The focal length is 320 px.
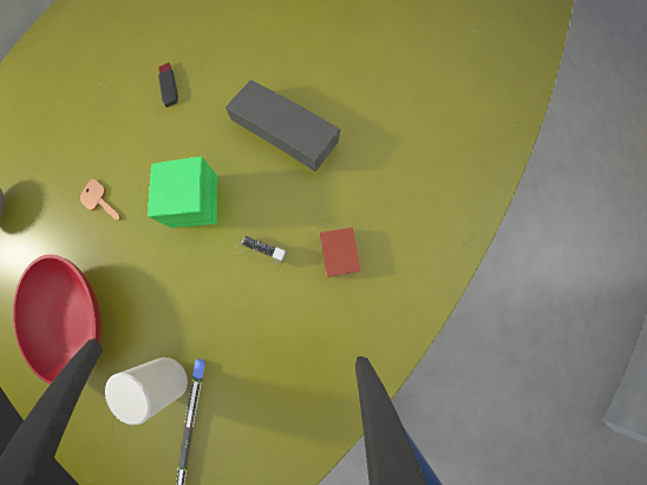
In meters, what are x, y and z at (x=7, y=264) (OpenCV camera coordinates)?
(-0.338, 0.024, 0.223)

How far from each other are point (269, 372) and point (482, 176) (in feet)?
0.759

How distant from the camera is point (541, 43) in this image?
279mm

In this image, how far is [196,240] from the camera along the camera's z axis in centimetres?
23.2

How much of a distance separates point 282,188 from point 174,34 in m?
0.224

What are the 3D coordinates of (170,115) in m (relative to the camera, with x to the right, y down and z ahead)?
(-0.136, -0.116, 0.249)

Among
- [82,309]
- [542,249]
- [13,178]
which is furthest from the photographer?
[542,249]

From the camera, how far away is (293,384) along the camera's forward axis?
0.217 metres

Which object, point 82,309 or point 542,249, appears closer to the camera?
point 82,309

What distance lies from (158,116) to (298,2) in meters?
0.190

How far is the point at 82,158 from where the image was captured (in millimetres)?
242

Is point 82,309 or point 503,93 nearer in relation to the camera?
point 82,309

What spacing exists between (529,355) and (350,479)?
0.658 meters

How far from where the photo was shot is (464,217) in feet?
0.785

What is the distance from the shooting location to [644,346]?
2.515ft

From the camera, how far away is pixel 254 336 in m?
0.222

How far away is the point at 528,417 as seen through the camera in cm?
78.2

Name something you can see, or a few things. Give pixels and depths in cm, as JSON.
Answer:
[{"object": "bowl", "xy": [53, 314], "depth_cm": 21.4}, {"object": "block", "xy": [340, 251], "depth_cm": 22.1}, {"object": "cylinder", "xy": [145, 390], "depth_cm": 15.5}, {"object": "bolt", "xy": [267, 249], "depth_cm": 22.3}, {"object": "cube", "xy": [183, 192], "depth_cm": 19.7}, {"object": "pencil", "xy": [189, 425], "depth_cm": 20.2}]
